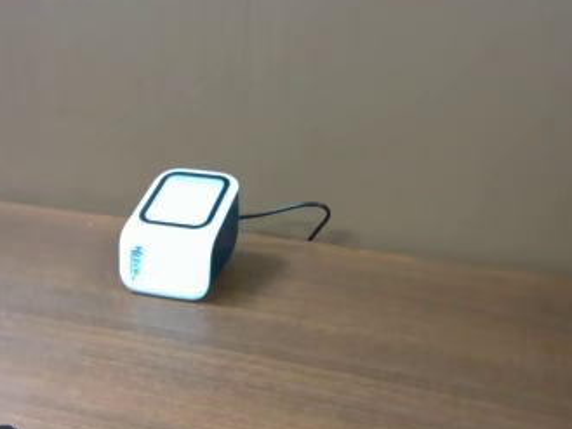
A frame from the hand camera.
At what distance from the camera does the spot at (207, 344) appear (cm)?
~45.7 centimeters.

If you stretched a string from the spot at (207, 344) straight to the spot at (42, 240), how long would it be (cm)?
~28.8 centimeters.

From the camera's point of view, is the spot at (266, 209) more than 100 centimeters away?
No.

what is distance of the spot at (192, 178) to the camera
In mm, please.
~580 millimeters.

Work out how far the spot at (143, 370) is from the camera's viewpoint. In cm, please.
~42.2 centimeters.

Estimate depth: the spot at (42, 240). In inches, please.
~25.1 inches.

